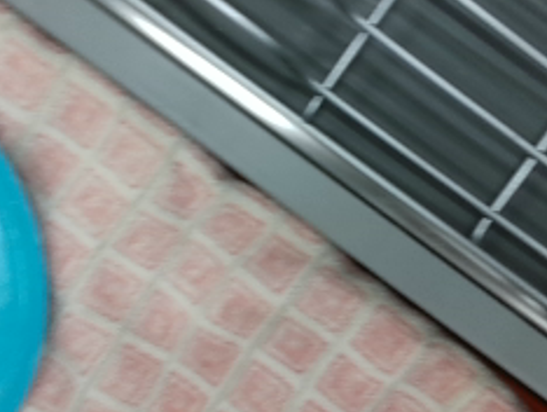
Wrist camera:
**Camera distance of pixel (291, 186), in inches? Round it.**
Approximately 9 inches.

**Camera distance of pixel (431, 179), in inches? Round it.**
Approximately 12 inches.

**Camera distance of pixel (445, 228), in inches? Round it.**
Approximately 9 inches.

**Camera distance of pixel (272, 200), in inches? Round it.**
Approximately 10 inches.

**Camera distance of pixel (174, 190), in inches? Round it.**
Approximately 10 inches.

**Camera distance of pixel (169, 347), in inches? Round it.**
Approximately 10 inches.

